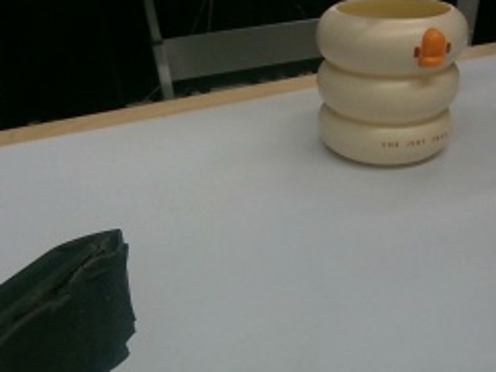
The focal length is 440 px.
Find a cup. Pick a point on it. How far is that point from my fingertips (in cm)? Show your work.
Where the fingertips would meet: pixel (344, 262), depth: about 11.4 cm
Cup: pixel (390, 37), depth: about 26.9 cm
Forward = object depth - fingertip depth = 26.9 - 11.4 = 15.5 cm
Right of the fingertips: about 4.2 cm
Down from the fingertips: about -12.6 cm
Straight-line distance = sqrt(forward^2 + right^2 + down^2) = sqrt(15.5^2 + 4.2^2 + (-12.6)^2) = 20.4 cm
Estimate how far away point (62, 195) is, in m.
0.306
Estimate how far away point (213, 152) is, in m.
0.353
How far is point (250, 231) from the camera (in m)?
0.267
